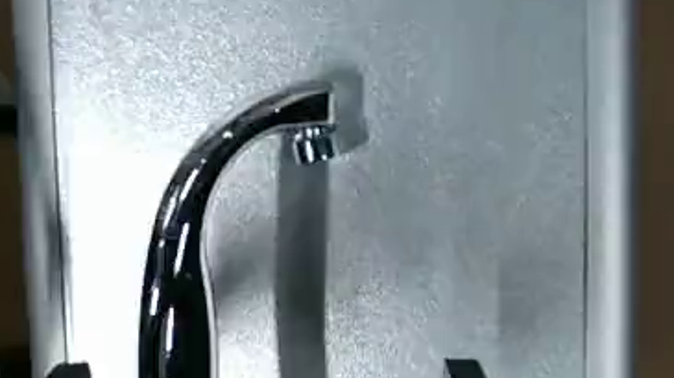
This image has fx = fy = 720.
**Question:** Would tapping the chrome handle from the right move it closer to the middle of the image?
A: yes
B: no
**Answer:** B

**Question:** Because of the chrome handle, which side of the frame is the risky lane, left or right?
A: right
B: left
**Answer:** B

